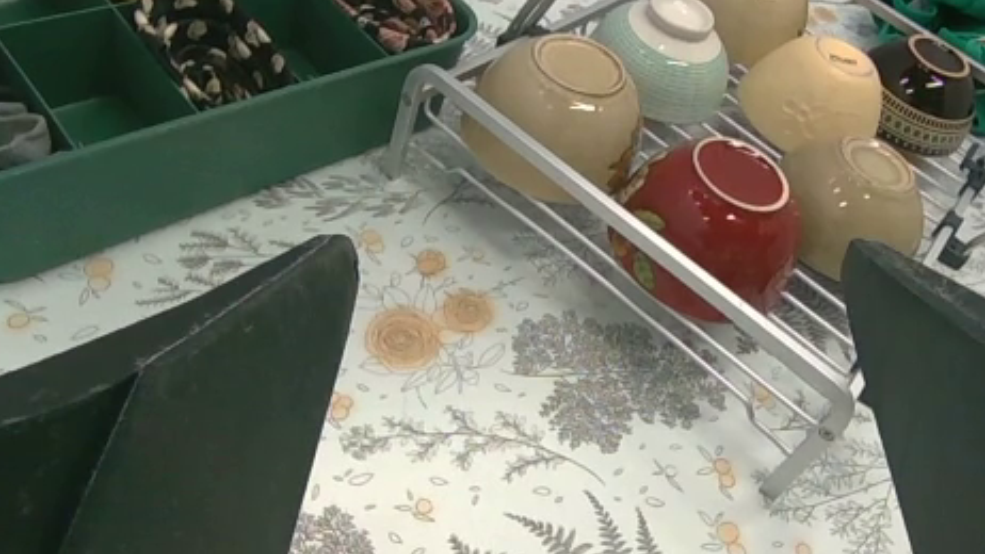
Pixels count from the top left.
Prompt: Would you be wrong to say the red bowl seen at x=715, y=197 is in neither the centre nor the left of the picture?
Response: no

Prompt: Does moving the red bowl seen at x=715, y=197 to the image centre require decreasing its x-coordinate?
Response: yes

